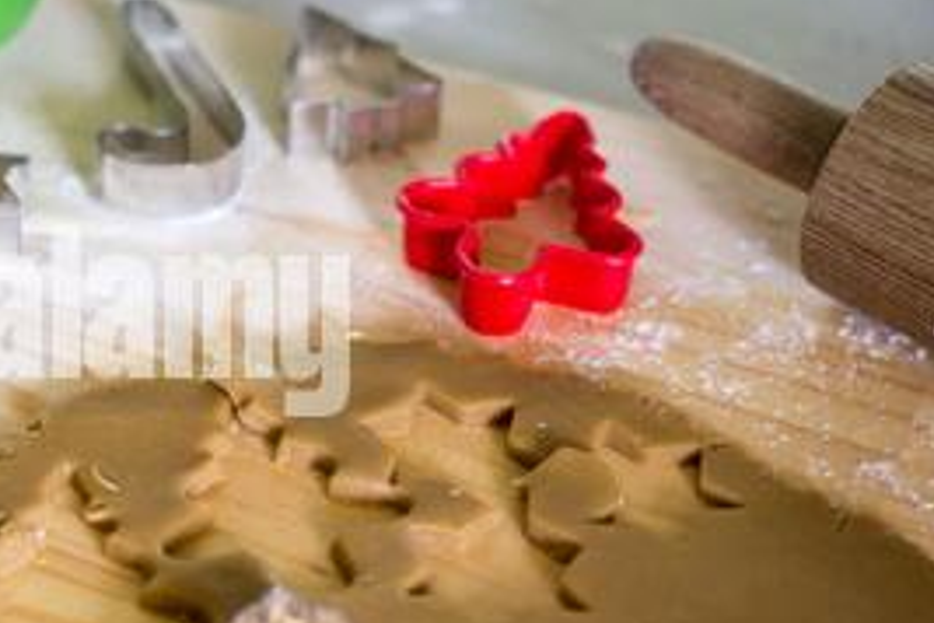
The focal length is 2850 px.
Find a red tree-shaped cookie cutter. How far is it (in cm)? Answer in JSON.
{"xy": [498, 201], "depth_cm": 76.7}
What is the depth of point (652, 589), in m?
0.66
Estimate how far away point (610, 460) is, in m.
0.69
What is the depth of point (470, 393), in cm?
70.2
